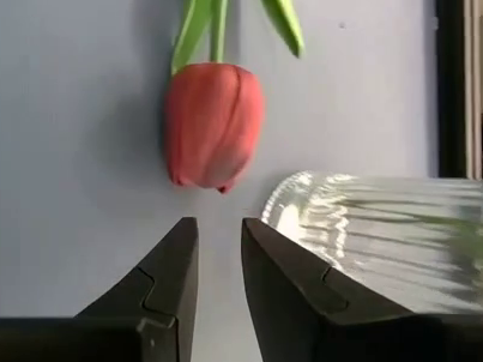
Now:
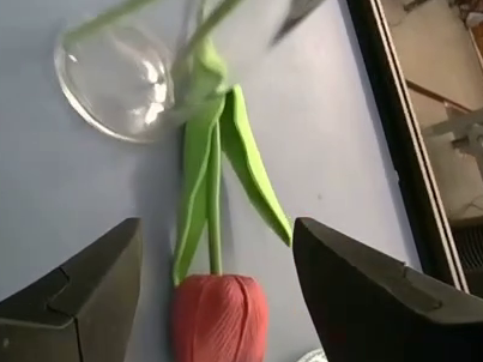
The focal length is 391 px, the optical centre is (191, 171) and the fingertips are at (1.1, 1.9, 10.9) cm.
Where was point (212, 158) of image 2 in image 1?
out of view
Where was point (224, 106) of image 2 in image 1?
out of view
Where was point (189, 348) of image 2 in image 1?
[178, 130]
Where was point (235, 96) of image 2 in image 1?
out of view
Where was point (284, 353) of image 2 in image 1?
[273, 170]
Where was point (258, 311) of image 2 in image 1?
[251, 101]
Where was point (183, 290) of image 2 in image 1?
[180, 78]
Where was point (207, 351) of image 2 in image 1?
[195, 134]
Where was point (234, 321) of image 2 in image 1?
[224, 106]
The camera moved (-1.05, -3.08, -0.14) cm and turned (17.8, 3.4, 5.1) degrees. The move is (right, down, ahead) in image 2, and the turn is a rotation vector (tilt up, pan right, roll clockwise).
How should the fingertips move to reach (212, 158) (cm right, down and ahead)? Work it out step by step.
In image 1: out of view, so can't triangulate
Depth by eye ≈ 16.3 cm
Right of the camera = (x − centre x) × depth / focal length = (212 − 191) × 16.3 / 391 = 0.9 cm
Down from the camera = (y − centre y) × depth / focal length = (158 − 171) × 16.3 / 391 = -0.5 cm
Offset = (right, down, depth) − fingertips = (0.9, -0.5, 16.3) − (1.1, 1.9, 10.9) = (-0.2, -2.4, 5.4) cm
Between the fingers? no
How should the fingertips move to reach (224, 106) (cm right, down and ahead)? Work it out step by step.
In image 1: out of view, so can't triangulate
Depth by eye ≈ 17.6 cm
Right of the camera = (x − centre x) × depth / focal length = (224 − 191) × 17.6 / 391 = 1.5 cm
Down from the camera = (y − centre y) × depth / focal length = (106 − 171) × 17.6 / 391 = -2.9 cm
Offset = (right, down, depth) − fingertips = (1.5, -2.9, 17.6) − (1.1, 1.9, 10.9) = (0.4, -4.8, 6.7) cm
Between the fingers? no
